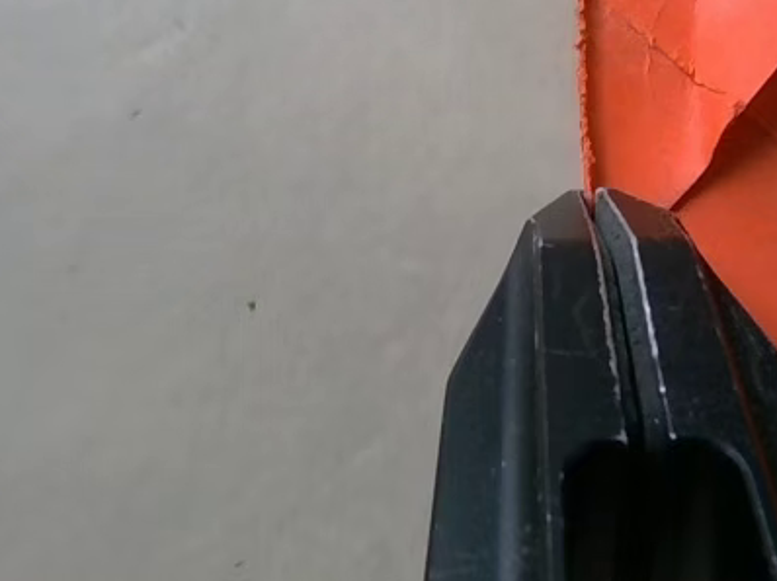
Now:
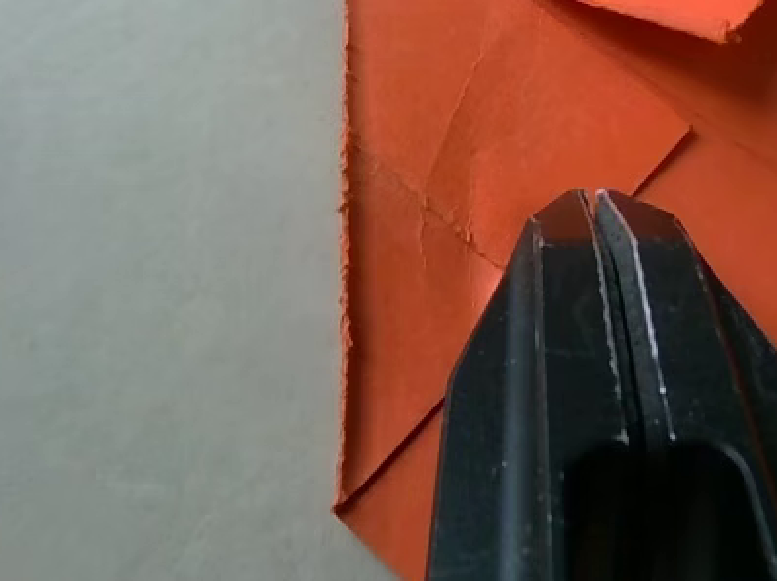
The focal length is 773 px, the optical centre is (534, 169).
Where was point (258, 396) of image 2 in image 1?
[504, 199]
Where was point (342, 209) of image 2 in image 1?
[580, 46]
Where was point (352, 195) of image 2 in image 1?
[588, 34]
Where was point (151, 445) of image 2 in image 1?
[412, 229]
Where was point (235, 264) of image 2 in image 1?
[483, 86]
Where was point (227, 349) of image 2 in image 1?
[477, 157]
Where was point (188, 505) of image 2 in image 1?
[444, 281]
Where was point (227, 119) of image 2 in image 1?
out of view
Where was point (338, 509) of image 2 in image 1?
hidden
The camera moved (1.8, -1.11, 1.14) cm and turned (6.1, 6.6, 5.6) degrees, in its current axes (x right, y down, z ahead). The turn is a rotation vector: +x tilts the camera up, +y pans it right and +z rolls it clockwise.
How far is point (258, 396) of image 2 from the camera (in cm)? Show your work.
Same point in image 1: (504, 199)
Lens distortion: small
Corrected for the turn = (504, 199) rotated by (-6.1, -6.6, -5.6) degrees = (421, 290)
Disparity in x = 421 - 258 = 163 px
Pixels from centre = 421 - 534 = -113 px
Depth = (focal length * move right - pixels from centre * move ahead) / disparity = (773 * 1.8 - (-113) * 1.14) / 163 = (1391.4 - (-128.82)) / 163 = 1520.22 / 163 = 9.3 cm
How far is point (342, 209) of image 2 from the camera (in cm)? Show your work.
Same point in image 1: (580, 46)
Lens distortion: small
Corrected for the turn = (580, 46) rotated by (-6.1, -6.6, -5.6) degrees = (483, 130)
Disparity in x = 483 - 342 = 141 px
Pixels from centre = 483 - 534 = -51 px
Depth = (focal length * move right - pixels from centre * move ahead) / disparity = (773 * 1.8 - (-51) * 1.14) / 141 = (1391.4 - (-58.14)) / 141 = 1449.54 / 141 = 10.3 cm
